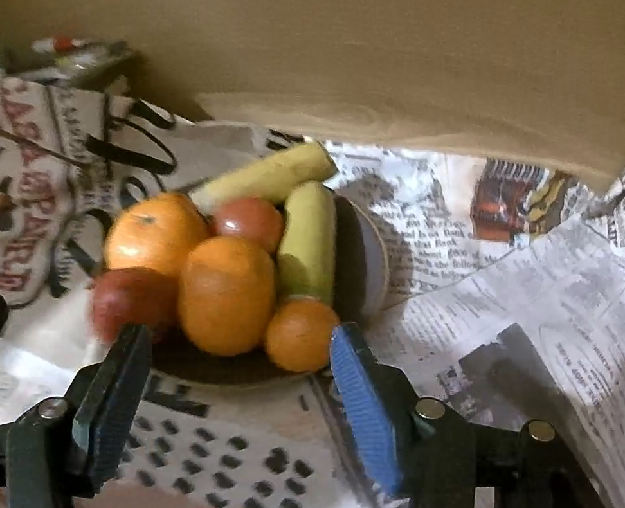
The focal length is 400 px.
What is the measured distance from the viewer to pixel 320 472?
177 millimetres

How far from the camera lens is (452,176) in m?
0.34

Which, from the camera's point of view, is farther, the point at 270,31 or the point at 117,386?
the point at 270,31

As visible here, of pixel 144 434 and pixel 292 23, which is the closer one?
pixel 144 434

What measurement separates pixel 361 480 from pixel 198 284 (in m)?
0.13

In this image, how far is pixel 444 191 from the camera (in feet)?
1.13

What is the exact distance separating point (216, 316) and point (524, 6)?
0.31m

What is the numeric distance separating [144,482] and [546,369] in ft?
0.78

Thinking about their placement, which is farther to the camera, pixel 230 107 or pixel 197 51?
pixel 230 107

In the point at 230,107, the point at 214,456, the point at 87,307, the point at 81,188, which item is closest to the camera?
the point at 214,456

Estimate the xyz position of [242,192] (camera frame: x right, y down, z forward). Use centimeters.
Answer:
(-4.9, -4.3, 27.4)

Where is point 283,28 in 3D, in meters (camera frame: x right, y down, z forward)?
(-0.018, -0.188, 0.295)

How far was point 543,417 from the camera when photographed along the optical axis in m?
0.19

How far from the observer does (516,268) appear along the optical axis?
281 millimetres

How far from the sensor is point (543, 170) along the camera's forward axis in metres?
0.32

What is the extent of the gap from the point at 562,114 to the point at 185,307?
13.09 inches

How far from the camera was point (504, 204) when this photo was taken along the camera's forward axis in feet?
1.09

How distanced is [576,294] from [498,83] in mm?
177

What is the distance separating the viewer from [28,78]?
24.5 centimetres

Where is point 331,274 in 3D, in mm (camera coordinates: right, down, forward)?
(11, 12, 230)

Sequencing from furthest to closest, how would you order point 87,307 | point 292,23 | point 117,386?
point 292,23, point 87,307, point 117,386

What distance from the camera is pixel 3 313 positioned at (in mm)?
112

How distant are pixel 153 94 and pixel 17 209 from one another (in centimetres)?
18.3
